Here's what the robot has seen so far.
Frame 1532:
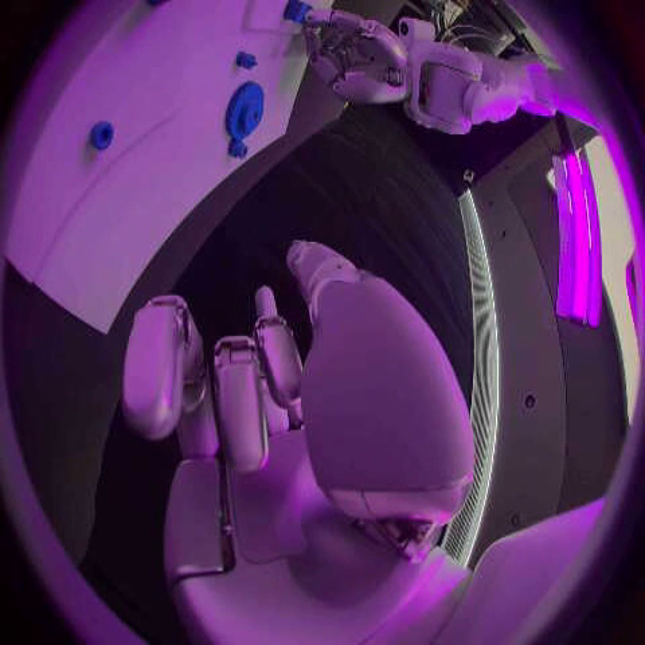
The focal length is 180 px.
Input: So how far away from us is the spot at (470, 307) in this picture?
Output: The spot at (470, 307) appears at a camera distance of 153.5 cm.
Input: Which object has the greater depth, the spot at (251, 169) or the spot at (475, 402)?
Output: As for the spot at (251, 169) and the spot at (475, 402), the farther away is the spot at (475, 402).
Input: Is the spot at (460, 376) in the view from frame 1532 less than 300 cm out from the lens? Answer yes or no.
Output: yes
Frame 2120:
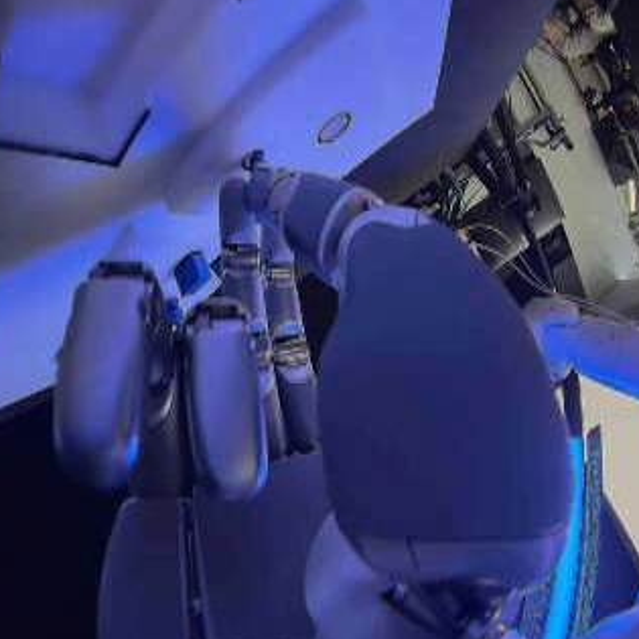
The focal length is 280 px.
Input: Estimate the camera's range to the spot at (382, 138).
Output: The camera is separated from the spot at (382, 138) by 20.7 cm.
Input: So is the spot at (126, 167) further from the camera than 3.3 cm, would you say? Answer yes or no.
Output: yes
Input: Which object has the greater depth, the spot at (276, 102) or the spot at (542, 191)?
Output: Between the spot at (276, 102) and the spot at (542, 191), the one lying at greater depth is the spot at (542, 191).
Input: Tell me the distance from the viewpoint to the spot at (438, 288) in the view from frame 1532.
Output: The distance between the camera and the spot at (438, 288) in the view from frame 1532 comes out to 122.2 cm.
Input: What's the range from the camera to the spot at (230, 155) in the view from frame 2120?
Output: The estimated depth of the spot at (230, 155) in the view from frame 2120 from the camera is 11.2 cm.
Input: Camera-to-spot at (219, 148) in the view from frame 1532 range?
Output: The distance between the lens and the spot at (219, 148) in the view from frame 1532 is 16.1 cm.
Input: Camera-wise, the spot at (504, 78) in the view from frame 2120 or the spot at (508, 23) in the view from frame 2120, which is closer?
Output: The nearer to the camera, of the spot at (504, 78) in the view from frame 2120 and the spot at (508, 23) in the view from frame 2120, is the spot at (508, 23) in the view from frame 2120.
